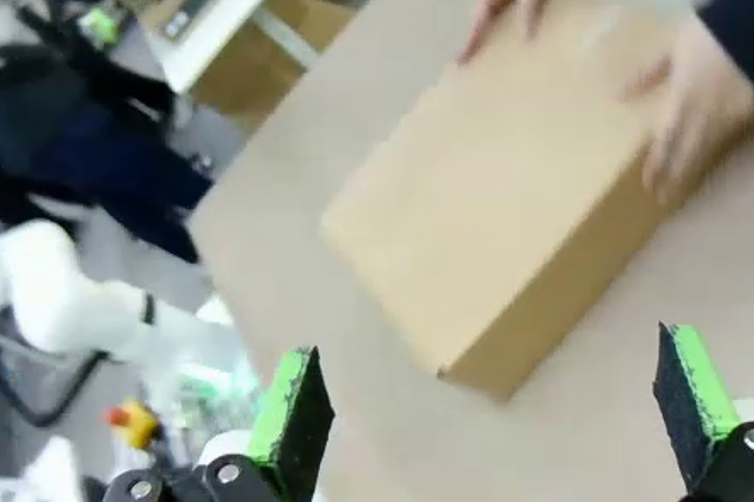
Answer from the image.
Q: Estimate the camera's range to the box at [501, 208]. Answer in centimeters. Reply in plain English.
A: The z-distance from the camera to the box at [501, 208] is 51.4 cm.
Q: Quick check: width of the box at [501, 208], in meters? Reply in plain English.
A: The breadth of the box at [501, 208] is about 0.352 m.
